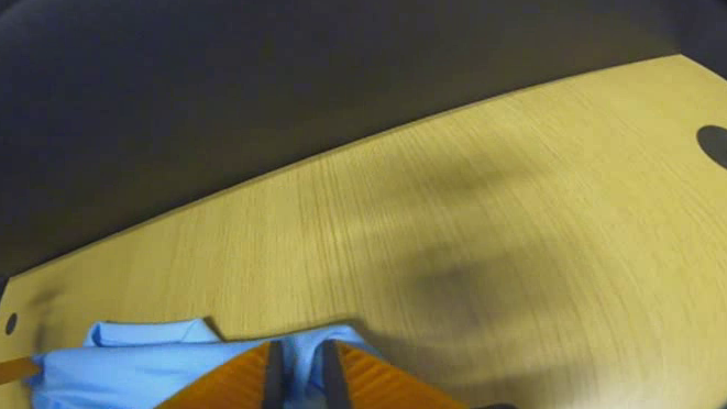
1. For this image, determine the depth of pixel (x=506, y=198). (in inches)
~9.2 inches
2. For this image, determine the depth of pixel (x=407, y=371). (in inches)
~6.9 inches
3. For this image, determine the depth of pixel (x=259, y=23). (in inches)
~6.8 inches
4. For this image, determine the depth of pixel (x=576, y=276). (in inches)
~7.0 inches
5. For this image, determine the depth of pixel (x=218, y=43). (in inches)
~6.9 inches
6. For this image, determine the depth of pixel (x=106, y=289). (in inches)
~12.4 inches
